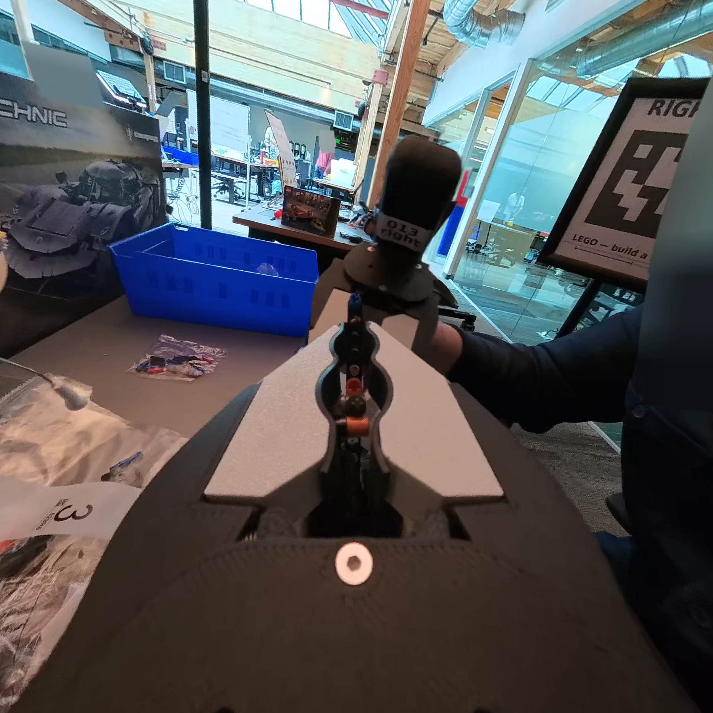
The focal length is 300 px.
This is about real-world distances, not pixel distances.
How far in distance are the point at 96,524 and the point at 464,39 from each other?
5.252 m

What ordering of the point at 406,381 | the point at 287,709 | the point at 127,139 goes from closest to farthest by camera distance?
the point at 287,709 → the point at 406,381 → the point at 127,139

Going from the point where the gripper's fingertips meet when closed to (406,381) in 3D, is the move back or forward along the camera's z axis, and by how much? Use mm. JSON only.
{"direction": "back", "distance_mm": 56}

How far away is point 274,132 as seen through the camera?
1758mm

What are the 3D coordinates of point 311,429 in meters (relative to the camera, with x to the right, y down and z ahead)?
(-0.012, 0.019, 0.079)

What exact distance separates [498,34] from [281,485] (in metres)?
5.261

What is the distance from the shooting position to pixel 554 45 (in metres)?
2.786

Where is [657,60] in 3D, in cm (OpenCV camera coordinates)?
(282.2, -277.4, 280.2)

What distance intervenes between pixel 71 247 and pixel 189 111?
17.366 feet

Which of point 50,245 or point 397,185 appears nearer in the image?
point 397,185

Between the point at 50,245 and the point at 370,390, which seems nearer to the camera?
the point at 370,390

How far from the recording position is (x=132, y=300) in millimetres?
441

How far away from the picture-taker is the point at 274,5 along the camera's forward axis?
487.8 cm

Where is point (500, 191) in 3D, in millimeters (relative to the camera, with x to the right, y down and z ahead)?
(1880, -2155, 3897)

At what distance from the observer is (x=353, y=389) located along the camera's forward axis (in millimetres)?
128

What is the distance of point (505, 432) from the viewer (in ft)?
0.256

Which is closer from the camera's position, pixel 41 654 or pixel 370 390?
pixel 370 390

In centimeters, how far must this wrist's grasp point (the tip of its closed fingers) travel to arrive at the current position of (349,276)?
8.4

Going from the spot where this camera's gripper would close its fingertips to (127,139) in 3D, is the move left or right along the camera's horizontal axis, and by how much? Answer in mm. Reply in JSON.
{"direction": "left", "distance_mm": 340}

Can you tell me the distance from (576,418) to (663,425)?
0.294 feet

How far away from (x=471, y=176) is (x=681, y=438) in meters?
5.244

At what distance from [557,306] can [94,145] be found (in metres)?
4.466

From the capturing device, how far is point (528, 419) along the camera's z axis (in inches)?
15.19

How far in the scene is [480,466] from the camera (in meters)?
0.069

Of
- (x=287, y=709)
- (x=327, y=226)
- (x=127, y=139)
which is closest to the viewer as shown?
(x=287, y=709)

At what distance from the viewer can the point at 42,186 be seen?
334 millimetres

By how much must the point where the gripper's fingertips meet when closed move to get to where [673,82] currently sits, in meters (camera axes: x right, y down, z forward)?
(0.509, -0.425, 0.329)
